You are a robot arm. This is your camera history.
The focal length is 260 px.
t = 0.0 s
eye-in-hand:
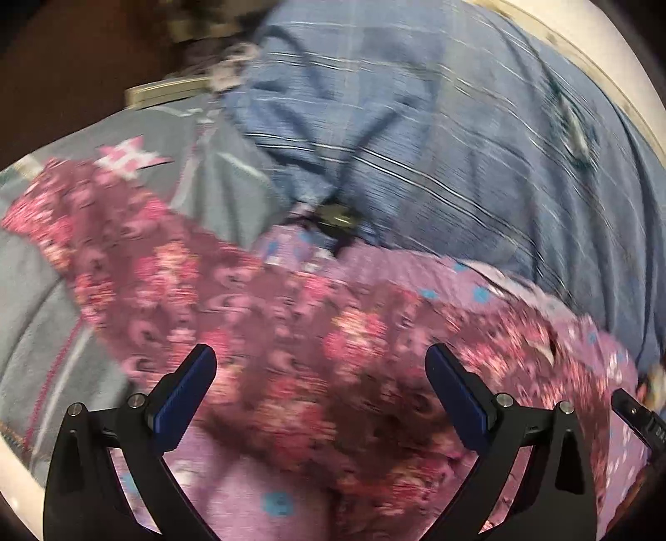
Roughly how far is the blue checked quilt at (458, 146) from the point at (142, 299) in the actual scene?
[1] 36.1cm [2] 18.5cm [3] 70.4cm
1
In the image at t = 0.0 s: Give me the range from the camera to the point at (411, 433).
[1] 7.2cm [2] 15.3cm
2
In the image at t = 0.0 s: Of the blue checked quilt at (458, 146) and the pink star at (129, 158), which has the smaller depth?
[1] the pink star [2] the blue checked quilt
1
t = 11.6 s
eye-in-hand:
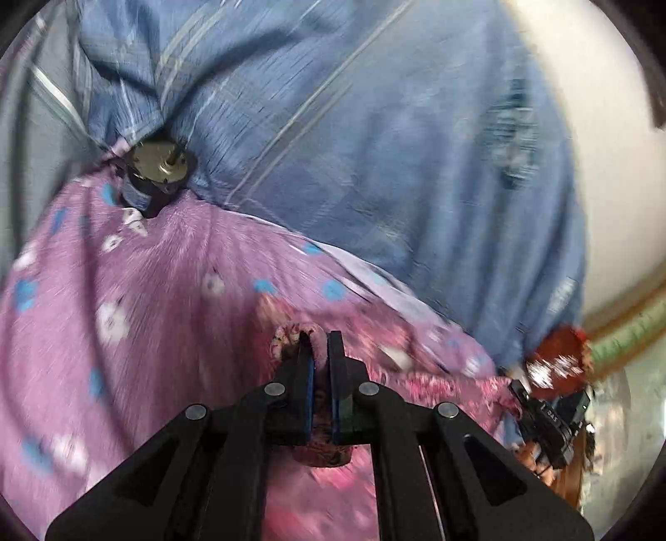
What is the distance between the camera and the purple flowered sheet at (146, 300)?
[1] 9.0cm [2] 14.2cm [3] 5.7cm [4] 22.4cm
2
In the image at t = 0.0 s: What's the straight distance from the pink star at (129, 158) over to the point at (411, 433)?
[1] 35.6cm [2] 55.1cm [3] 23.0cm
1
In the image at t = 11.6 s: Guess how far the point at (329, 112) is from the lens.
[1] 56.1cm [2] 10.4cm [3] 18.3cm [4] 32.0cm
3
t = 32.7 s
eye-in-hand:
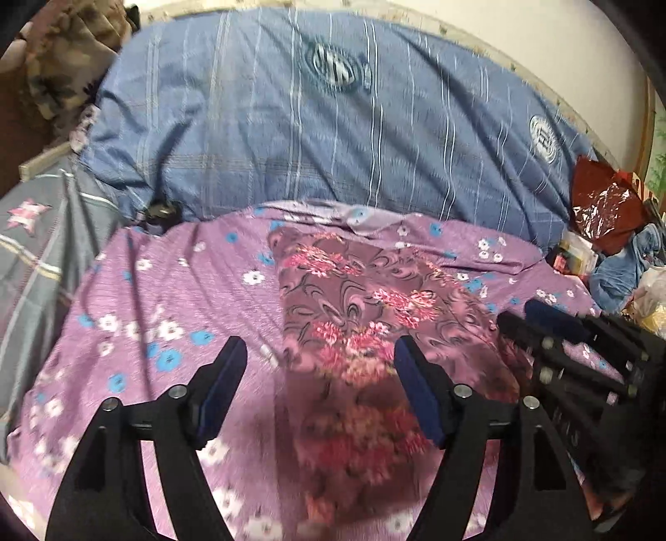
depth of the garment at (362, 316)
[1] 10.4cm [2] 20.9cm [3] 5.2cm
2
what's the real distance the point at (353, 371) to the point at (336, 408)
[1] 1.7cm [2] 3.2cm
2
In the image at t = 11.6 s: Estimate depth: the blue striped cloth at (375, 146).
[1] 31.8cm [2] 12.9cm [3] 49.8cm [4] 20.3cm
4
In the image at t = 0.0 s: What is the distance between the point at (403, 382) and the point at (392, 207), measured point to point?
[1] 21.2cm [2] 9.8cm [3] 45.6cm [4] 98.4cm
1
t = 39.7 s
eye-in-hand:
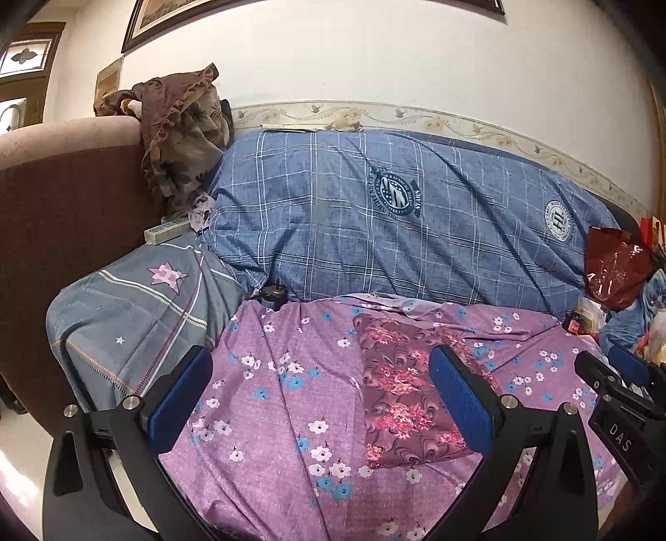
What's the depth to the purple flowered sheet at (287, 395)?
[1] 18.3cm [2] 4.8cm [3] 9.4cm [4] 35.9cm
4
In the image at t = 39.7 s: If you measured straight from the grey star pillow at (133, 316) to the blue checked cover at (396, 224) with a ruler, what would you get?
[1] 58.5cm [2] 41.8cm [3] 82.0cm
1
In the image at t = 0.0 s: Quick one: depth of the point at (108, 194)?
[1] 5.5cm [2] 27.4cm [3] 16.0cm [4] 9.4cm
3
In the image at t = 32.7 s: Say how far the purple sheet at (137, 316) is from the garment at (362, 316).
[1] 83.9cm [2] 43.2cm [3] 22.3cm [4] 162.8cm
3
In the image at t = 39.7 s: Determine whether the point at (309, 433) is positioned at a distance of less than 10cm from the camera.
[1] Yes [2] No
2
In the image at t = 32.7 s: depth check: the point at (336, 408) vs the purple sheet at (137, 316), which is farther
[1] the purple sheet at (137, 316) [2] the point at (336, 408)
1
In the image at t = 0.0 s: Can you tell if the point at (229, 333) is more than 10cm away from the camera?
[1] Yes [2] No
1
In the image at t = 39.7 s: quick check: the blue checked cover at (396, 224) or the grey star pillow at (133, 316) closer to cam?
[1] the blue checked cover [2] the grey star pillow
2
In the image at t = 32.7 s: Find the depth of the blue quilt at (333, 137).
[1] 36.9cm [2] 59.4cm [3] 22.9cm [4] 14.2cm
1
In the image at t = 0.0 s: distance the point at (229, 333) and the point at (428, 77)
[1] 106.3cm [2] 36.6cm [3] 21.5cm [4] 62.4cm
2
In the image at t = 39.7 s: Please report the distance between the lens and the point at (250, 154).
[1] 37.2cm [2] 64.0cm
2
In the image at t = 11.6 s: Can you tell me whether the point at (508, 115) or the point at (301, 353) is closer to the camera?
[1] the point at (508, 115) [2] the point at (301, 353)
2
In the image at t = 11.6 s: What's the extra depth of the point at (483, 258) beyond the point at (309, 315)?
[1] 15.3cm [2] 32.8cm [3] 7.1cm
3
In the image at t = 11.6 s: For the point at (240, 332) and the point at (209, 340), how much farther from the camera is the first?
2.4cm
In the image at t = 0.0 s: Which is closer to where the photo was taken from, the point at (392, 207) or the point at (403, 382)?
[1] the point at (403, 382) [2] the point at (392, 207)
1
